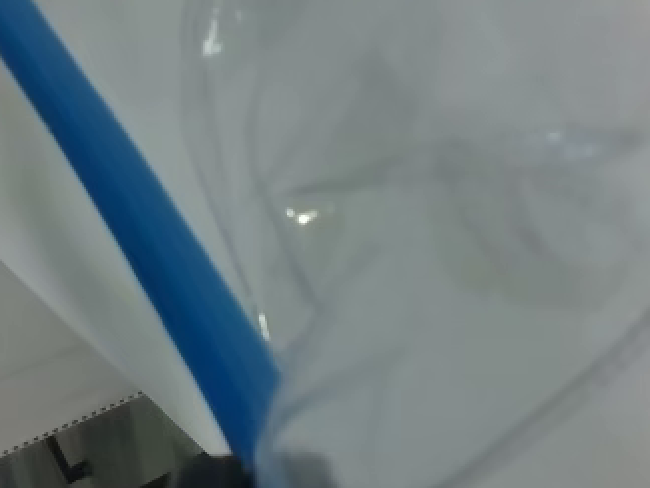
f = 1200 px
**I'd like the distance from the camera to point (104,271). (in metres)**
About 0.613 metres from the camera.

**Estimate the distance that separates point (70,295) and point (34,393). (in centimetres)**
I'd say 64.9 centimetres.

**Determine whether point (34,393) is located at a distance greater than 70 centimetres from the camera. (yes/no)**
yes

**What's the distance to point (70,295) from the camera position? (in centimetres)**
Roughly 68.2 centimetres.

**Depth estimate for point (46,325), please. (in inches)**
It's roughly 49.2 inches from the lens.

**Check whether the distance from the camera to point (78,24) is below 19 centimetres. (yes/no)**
no

